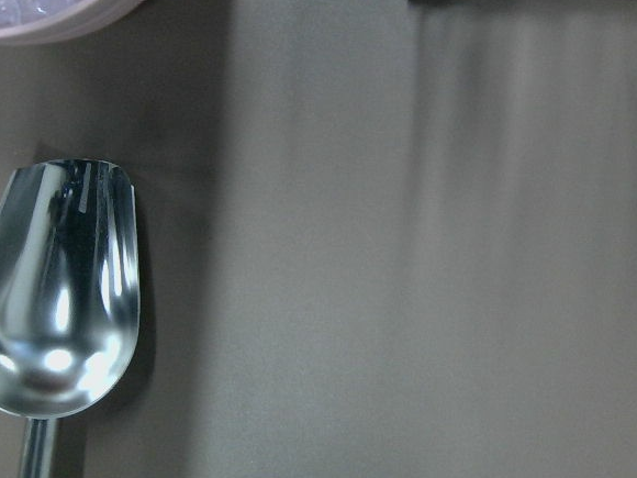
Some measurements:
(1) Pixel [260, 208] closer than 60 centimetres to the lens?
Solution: Yes.
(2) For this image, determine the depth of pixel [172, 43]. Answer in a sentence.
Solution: Looking through the camera, pixel [172, 43] is about 31.1 centimetres away.
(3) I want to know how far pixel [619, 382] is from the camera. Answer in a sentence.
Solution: Looking through the camera, pixel [619, 382] is about 33.6 centimetres away.
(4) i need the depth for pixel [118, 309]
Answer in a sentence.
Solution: Along the camera's viewing axis, pixel [118, 309] is 29.6 centimetres out.
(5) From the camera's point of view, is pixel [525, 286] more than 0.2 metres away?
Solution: Yes.
